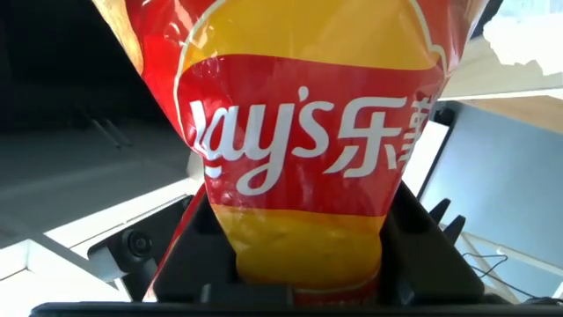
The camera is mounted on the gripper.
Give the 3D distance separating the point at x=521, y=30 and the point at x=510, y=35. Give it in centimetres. About 1.1 centimetres.
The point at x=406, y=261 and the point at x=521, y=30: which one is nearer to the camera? The point at x=406, y=261, by the look of it.
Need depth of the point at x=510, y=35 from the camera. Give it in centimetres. The depth is 31.9 centimetres.
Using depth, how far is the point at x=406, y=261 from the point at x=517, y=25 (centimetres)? About 36.9 centimetres, straight-line.
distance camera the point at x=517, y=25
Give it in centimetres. It's 31.0 centimetres away.
